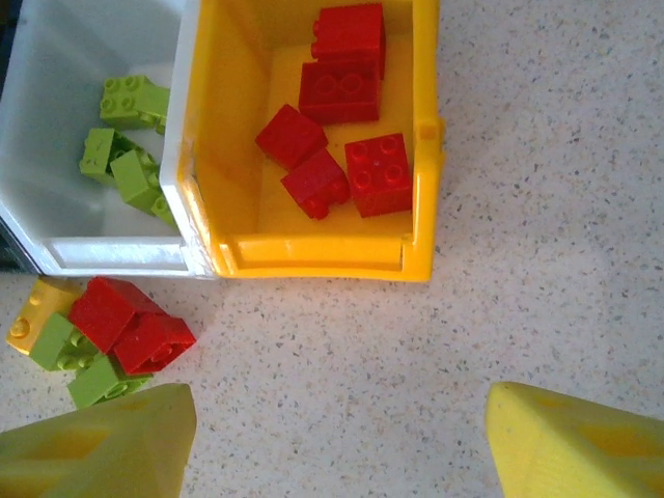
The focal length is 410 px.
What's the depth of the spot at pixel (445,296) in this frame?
approximately 232 mm
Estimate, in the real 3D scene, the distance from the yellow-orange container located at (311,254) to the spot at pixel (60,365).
approximately 172 mm
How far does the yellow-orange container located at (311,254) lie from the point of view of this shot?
approximately 214 mm
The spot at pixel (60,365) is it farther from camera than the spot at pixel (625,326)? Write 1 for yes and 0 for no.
1
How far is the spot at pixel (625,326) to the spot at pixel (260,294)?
approximately 204 mm
